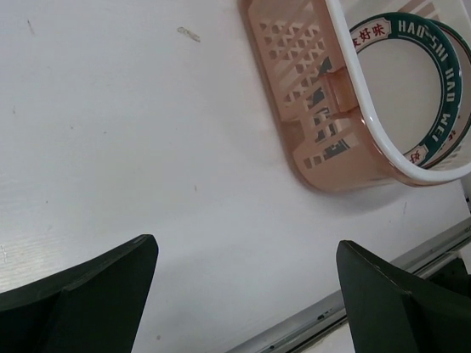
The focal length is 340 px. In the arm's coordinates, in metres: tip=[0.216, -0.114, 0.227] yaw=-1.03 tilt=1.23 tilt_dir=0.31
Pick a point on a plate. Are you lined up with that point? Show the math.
Plate: pixel (468, 65)
Spot straight below the gripper: (134, 275)
Gap right in the image ≈ 0.282 m
Gap up in the image ≈ 0.225 m
Image right, in the arm's axes = (cos(yaw), sin(yaw)) = (cos(-1.03), sin(-1.03)) = (0.515, -0.857)
Image up, in the arm's axes = (-sin(yaw), cos(yaw)) = (0.857, 0.515)
Move = gap right · image right + gap up · image up = 0.282 · (0.515, -0.857) + 0.225 · (0.857, 0.515) = (0.338, -0.126) m
Target = tip + move = (0.216, -0.114) + (0.338, -0.126) = (0.554, -0.240) m
Distance to move = √(0.338² + (-0.126)²) = 0.361 m
Lined up (within 0.02 m)? 0.361 ≥ 0.02, so no
